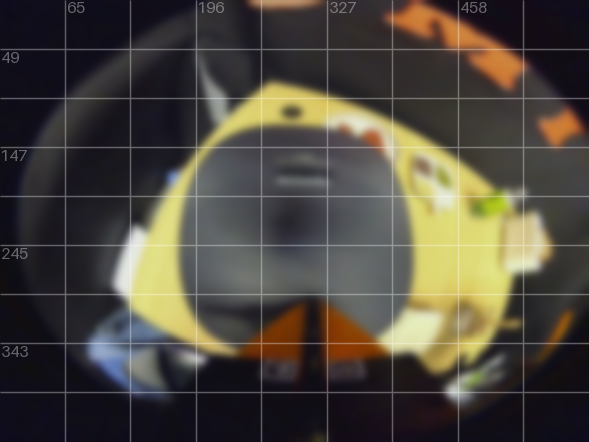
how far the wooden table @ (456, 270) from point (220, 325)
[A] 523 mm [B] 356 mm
A

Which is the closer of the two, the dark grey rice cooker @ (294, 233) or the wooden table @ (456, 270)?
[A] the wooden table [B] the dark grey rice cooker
B

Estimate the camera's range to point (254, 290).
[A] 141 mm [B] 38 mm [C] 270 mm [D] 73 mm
A

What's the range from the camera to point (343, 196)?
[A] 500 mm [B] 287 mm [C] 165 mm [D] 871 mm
C

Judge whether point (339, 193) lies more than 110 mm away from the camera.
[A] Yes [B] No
A

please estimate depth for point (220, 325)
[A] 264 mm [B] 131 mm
B

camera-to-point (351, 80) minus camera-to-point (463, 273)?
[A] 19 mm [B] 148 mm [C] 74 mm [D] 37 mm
C

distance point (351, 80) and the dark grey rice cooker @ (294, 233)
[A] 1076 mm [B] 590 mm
B

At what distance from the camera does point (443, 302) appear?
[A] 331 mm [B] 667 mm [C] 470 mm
A

